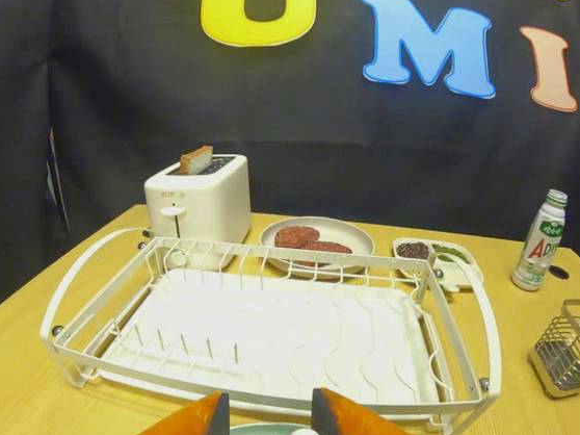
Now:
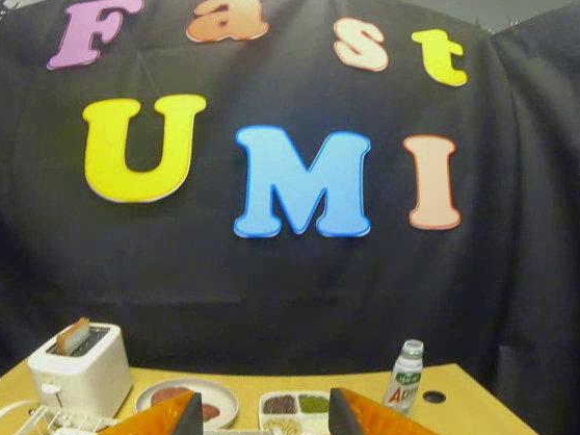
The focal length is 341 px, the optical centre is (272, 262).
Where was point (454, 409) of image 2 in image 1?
[576, 288]
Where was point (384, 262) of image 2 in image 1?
[505, 133]
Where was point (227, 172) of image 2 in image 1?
[352, 26]
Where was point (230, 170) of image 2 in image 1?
[356, 24]
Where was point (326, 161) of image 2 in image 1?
[451, 29]
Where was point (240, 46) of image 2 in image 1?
out of view
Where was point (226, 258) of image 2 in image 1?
[353, 101]
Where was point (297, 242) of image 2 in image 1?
[426, 94]
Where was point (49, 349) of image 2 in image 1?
[171, 172]
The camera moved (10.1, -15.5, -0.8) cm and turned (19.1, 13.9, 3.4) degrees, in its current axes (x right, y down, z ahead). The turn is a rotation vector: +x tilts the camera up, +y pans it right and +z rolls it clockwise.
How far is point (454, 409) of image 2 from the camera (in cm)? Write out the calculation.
In image 1: (576, 288)
Lens distortion: too large to triangulate
Depth by eye ≈ 56.8 cm
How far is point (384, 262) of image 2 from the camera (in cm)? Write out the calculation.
In image 1: (505, 133)
Lens distortion: too large to triangulate
Depth by eye ≈ 88.6 cm
